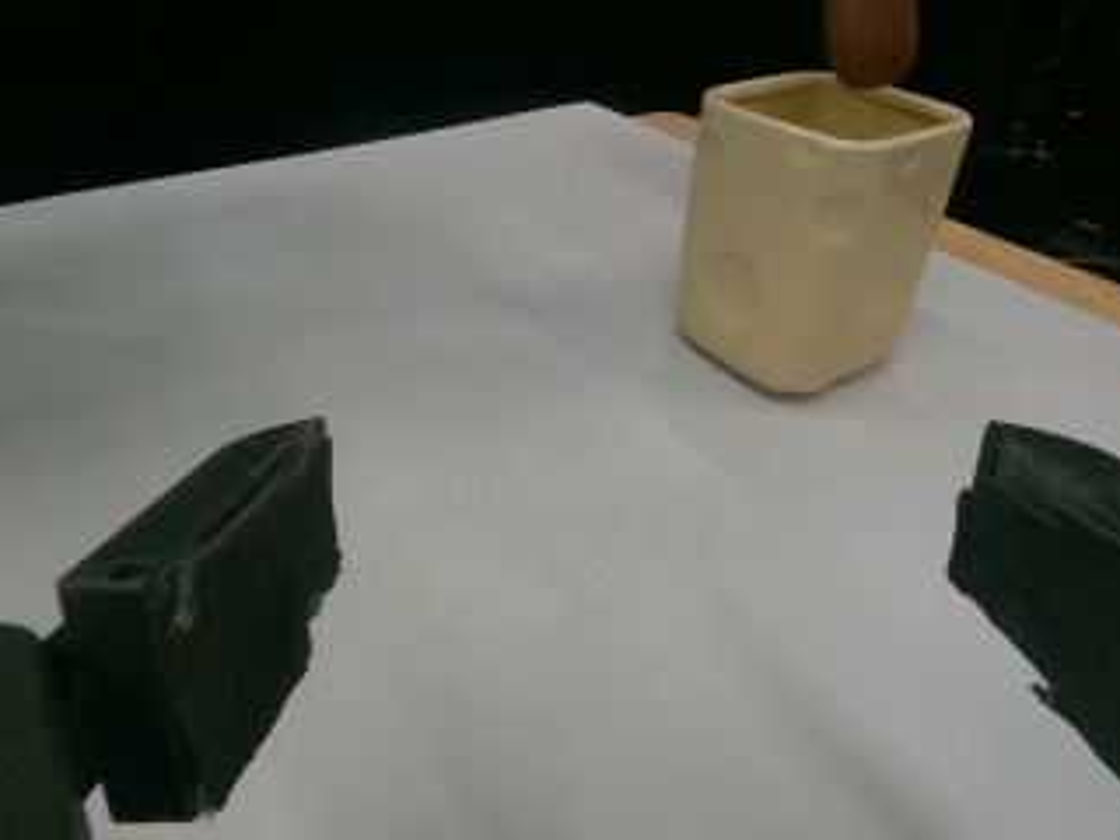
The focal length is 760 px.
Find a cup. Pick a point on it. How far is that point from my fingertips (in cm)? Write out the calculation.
Where the fingertips would meet: pixel (629, 463), depth ≈ 11.2 cm
Cup: pixel (824, 159), depth ≈ 25.6 cm
Forward = object depth - fingertip depth = 25.6 - 11.2 = 14.4 cm
Right of the fingertips ≈ 7.7 cm
Down from the fingertips ≈ -9.4 cm
Straight-line distance = √(forward² + right² + down²) = √(14.4² + 7.7² + (-9.4)²) = 18.8 cm
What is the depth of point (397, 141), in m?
0.559
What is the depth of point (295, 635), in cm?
8.2
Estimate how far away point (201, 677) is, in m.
0.065
